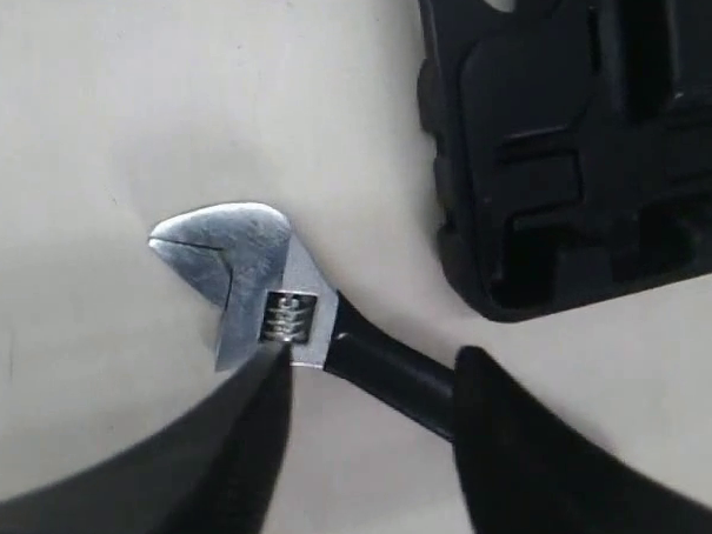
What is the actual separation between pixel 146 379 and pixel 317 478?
65mm

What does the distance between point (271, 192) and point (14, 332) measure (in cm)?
8.0

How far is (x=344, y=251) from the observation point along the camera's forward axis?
0.605 ft

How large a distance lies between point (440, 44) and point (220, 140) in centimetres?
6.8

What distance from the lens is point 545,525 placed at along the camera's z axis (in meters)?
0.07

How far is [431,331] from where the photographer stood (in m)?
0.20

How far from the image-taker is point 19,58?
0.501ft

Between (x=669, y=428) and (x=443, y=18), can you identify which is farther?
(x=669, y=428)

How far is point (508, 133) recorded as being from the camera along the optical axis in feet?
0.54

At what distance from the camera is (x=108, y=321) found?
0.17m

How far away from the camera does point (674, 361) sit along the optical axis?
0.23 m

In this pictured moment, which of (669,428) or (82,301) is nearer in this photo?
(82,301)

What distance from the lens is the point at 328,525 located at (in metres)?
0.20

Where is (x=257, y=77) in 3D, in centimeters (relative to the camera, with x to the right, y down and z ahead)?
(-2.9, -5.6, 17.0)

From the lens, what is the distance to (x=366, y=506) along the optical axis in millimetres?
202

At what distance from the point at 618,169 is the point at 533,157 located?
3.0cm

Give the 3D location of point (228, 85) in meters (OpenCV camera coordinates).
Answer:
(-0.037, -0.053, 0.168)

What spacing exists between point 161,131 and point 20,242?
0.05 metres

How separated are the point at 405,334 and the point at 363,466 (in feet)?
0.15

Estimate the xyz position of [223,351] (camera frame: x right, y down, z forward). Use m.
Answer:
(-0.040, 0.025, 0.176)
